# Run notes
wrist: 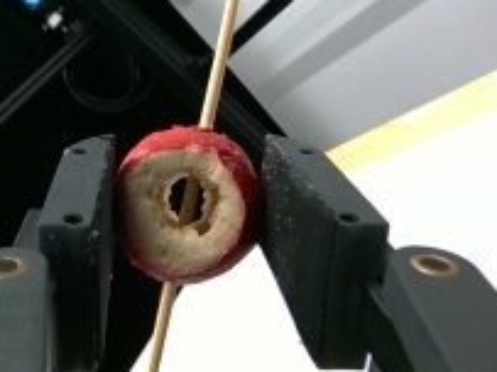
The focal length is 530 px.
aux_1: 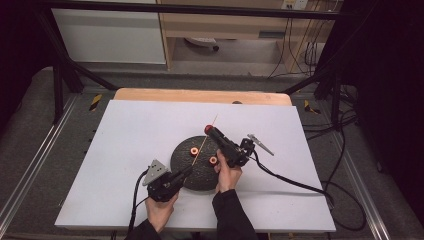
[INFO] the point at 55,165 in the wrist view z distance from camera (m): 1.43
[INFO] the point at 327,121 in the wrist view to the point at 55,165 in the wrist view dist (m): 0.92
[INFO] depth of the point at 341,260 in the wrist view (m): 0.08
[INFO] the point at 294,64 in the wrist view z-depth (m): 1.76
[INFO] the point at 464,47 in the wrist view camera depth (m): 1.49
